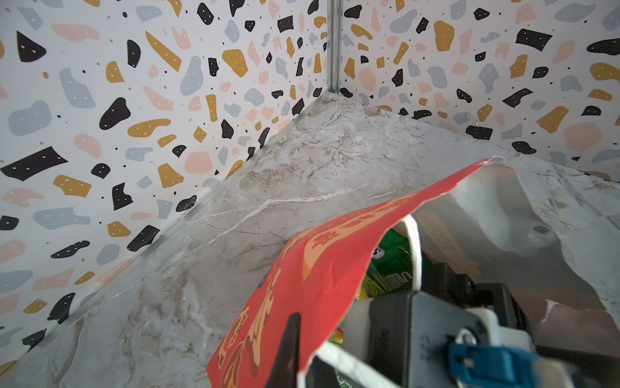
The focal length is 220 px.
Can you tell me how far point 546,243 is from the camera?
159 millimetres

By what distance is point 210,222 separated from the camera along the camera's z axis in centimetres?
44.4

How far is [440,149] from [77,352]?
0.77 metres

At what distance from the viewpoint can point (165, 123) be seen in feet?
1.25

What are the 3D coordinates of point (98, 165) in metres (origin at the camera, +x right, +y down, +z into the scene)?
(-0.315, -0.056, 0.328)

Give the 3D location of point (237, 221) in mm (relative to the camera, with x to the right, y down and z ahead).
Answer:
(-139, 33, 440)

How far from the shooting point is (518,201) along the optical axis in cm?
16.1

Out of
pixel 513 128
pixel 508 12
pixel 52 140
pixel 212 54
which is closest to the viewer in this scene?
pixel 52 140

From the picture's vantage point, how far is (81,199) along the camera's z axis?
33.0 centimetres

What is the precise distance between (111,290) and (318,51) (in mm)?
709

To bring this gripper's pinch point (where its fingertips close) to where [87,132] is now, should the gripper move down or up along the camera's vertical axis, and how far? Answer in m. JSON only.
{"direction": "up", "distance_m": 0.147}

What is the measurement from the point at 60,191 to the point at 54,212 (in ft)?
0.11

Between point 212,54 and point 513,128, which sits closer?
point 212,54

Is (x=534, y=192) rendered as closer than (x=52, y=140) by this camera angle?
No

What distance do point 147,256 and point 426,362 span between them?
486mm

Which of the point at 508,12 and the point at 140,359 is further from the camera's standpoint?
the point at 508,12

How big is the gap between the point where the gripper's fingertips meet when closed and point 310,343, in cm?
2.2

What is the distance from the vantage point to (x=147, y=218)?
1.391 ft

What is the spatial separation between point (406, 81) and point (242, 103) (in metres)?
0.45

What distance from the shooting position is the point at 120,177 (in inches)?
14.12

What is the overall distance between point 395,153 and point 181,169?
1.537 feet

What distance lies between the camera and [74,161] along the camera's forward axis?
1.001 feet

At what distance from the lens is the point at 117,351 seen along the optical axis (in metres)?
0.33

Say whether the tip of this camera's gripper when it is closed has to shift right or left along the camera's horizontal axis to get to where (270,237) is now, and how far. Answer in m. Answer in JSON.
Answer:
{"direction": "left", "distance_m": 0.066}

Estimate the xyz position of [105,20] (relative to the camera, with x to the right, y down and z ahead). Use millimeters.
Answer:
(-253, -218, 274)

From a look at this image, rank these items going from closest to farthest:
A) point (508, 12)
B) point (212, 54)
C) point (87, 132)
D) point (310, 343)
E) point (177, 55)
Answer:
point (310, 343)
point (87, 132)
point (177, 55)
point (212, 54)
point (508, 12)

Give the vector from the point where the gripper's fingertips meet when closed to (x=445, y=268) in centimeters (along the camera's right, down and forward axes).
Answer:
(9.4, -1.2, 5.0)
